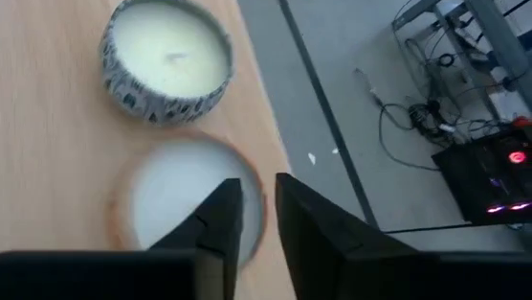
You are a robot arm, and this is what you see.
To move the patterned candle seen at <166, 57> closer to the middle of the picture, which way would it have to go, right or left? Answer: right
Suppose the photo is turned upside down. Does the copper candle seen at <183, 199> end up nearer the top than the patterned candle seen at <166, 57>? Answer: yes
